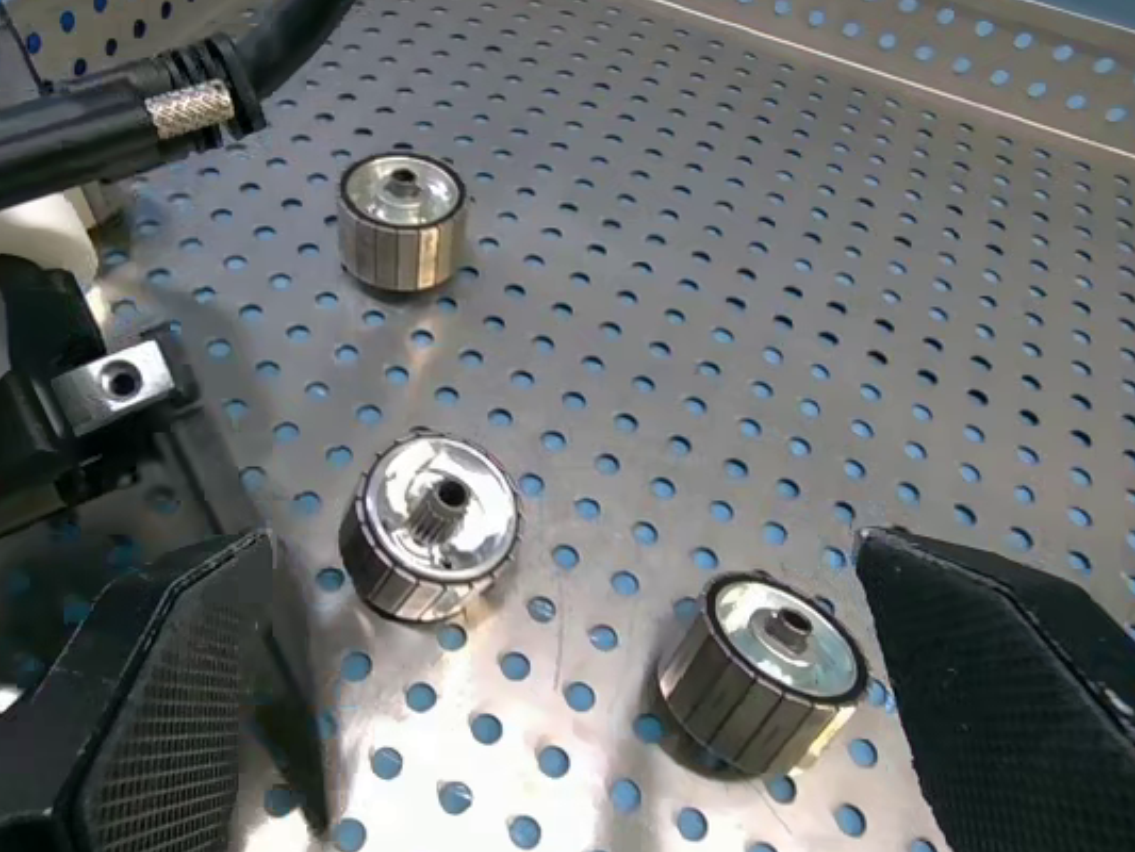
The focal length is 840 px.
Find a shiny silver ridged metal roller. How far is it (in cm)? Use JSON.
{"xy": [403, 201], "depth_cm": 22.6}
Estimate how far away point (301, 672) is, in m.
0.176
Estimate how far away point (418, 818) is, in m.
0.162
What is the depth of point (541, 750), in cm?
17.3
